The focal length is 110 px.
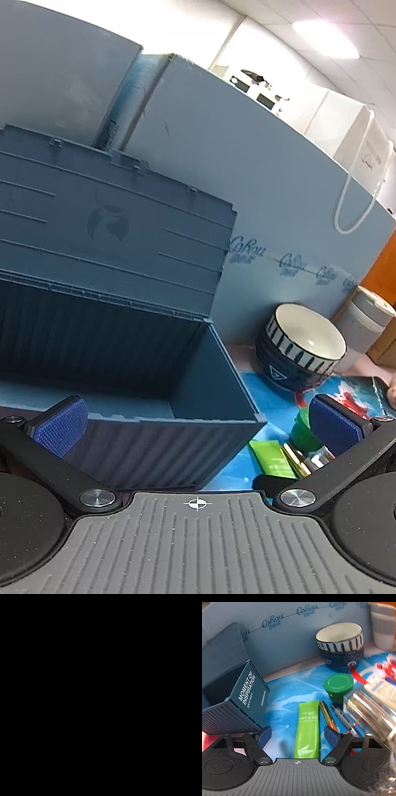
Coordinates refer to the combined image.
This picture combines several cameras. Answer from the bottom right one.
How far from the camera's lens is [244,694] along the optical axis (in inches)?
6.53

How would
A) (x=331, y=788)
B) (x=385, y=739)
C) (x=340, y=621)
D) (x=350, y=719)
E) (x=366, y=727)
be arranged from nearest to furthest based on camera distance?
(x=331, y=788)
(x=385, y=739)
(x=366, y=727)
(x=350, y=719)
(x=340, y=621)

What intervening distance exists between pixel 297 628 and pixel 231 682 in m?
0.21

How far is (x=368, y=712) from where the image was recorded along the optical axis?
124 millimetres

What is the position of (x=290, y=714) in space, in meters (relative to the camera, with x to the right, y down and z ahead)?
(-0.015, 0.027, 0.200)

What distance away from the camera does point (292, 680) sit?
0.866 ft

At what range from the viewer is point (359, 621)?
9.09 inches

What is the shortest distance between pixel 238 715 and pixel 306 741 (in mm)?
111

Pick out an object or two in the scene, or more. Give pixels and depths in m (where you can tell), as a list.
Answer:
- green jar (338, 687): 0.156 m
- shiny clear box (375, 715)
- grey lidded cup (382, 627)
- grey pen (342, 717): 0.156 m
- striped bowl (340, 647): 0.184 m
- picture mat (286, 691): 0.243 m

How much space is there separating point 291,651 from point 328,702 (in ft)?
0.57

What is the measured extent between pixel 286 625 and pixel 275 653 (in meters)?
0.08

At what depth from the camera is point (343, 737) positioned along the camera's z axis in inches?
3.26

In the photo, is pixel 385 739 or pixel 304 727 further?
pixel 304 727

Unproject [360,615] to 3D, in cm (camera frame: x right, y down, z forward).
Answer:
(17.7, -24.2, 21.5)

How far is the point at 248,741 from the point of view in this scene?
76 mm

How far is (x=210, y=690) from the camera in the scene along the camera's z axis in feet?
0.77

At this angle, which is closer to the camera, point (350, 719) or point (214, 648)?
point (350, 719)

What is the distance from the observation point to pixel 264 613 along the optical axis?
19.1 cm
